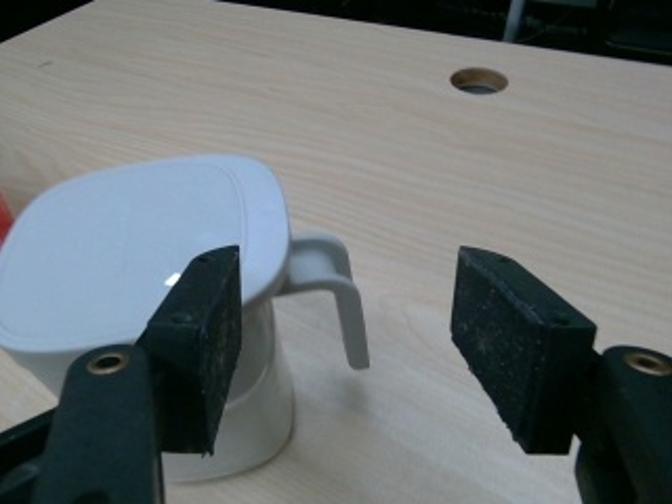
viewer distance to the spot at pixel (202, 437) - 72 mm.
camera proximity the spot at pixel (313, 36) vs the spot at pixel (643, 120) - The spot at pixel (643, 120).
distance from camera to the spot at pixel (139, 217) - 140 mm.
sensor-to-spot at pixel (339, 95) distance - 405 mm.
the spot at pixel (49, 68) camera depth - 475 mm.
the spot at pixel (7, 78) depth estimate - 465 mm.
